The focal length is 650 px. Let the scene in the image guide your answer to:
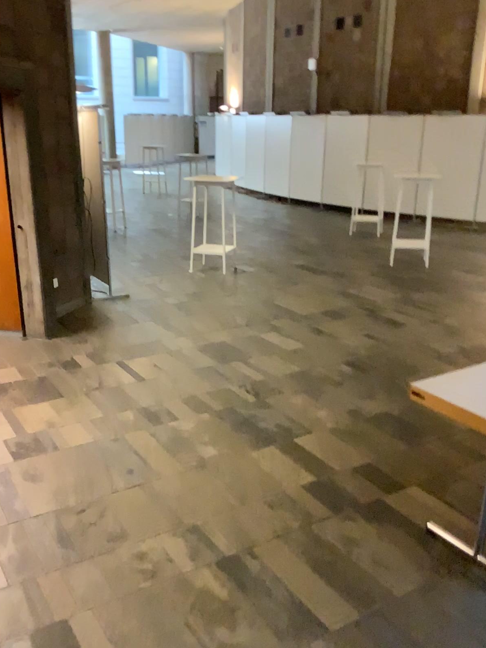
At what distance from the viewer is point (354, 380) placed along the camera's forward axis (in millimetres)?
4904

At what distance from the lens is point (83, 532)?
3061 millimetres

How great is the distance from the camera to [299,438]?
4.02 meters

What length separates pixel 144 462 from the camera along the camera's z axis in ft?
12.2

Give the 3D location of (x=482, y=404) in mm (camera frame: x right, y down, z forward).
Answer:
(1028, 348, 2771)

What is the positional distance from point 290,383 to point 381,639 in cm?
252

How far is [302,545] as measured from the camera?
2995 mm

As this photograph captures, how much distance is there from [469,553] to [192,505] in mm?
1354

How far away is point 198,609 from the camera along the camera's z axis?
259cm

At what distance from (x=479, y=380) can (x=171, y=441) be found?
186cm

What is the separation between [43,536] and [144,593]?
0.66m

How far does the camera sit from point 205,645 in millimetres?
2403

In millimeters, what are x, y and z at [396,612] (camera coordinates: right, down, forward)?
(624, 1168, 2591)

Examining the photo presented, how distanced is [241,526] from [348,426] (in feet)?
4.28

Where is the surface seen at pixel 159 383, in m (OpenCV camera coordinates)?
(-0.63, 0.45, 4.82)

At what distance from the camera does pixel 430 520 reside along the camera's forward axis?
318cm

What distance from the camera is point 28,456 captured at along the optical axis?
3.74 m
